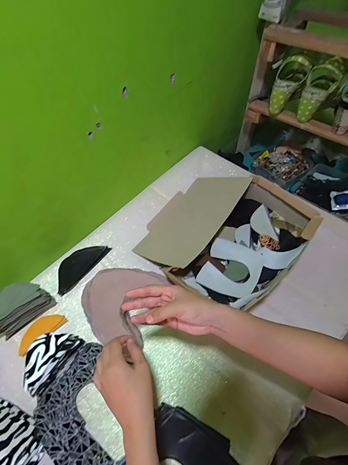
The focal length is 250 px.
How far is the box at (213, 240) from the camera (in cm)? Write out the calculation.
Edges: (266, 180), (187, 288)
Physical size ≈ 33.3 cm
Size in pixels = √((266 − 187)² + (288 − 180)²) = 134 px
Depth = focal length × physical size / size in pixels = 250 × 33.3 / 134 = 62.1 cm
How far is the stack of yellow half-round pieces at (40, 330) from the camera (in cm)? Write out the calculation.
Edges: (18, 353), (64, 316)
Physical size ≈ 13.4 cm
Size in pixels = √((64 − 18)² + (353 − 316)²) = 59 px
Depth = focal length × physical size / size in pixels = 250 × 13.4 / 59 = 56.8 cm
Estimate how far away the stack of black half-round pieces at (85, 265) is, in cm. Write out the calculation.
Edges: (58, 294), (106, 246)
Physical size ≈ 17.7 cm
Size in pixels = √((106 − 58)² + (294 − 246)²) = 68 px
Depth = focal length × physical size / size in pixels = 250 × 17.7 / 68 = 65.1 cm
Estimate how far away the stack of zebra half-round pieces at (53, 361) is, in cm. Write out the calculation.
Edges: (72, 334), (25, 390)
Physical size ≈ 14.6 cm
Size in pixels = √((72 − 25)² + (390 − 334)²) = 73 px
Depth = focal length × physical size / size in pixels = 250 × 14.6 / 73 = 50.0 cm
